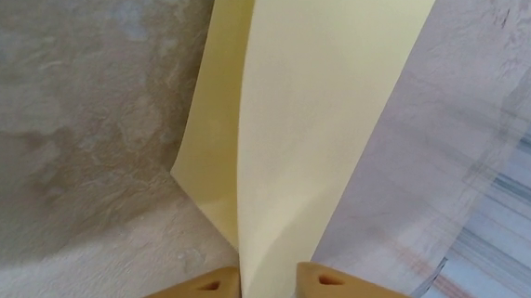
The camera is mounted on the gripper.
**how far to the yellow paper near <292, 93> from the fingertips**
The gap from the gripper tips to the yellow paper near <292, 93> is around 0.05 meters.

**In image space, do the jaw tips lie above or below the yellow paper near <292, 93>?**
In the image, the jaw tips are below the yellow paper near <292, 93>.

